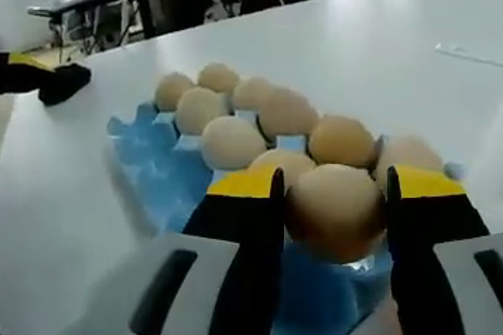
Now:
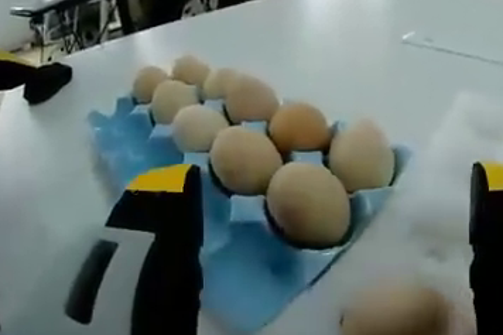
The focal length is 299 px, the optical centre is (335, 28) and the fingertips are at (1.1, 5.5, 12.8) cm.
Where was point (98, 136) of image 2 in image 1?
[117, 145]
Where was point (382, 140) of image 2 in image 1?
[433, 158]
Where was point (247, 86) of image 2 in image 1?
[281, 97]
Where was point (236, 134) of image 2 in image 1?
[274, 151]
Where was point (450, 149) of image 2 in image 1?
[497, 163]
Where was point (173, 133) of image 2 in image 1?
[200, 146]
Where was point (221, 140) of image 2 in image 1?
[256, 157]
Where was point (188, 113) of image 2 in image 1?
[218, 125]
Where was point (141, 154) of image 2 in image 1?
[165, 167]
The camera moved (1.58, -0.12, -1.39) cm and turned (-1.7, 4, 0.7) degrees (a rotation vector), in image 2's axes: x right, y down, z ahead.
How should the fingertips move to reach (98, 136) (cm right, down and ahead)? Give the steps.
In image 1: (117, 145)
Lens distortion: too large to triangulate
Depth ~ 17.1 cm
Right of the camera ~ -19.0 cm
Down from the camera ~ 8.6 cm
From the fingertips = (right, down, depth) - fingertips = (-19.0, 8.6, 17.1) - (1.1, 5.5, 12.8) = (-20.1, 3.1, 4.3) cm
Between the fingers? no
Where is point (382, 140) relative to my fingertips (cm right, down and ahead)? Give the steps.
In image 1: (433, 158)
Lens distortion: too large to triangulate
Depth ~ 17.0 cm
Right of the camera ~ 2.8 cm
Down from the camera ~ 6.7 cm
From the fingertips = (right, down, depth) - fingertips = (2.8, 6.7, 17.0) - (1.1, 5.5, 12.8) = (1.7, 1.2, 4.2) cm
Between the fingers? no
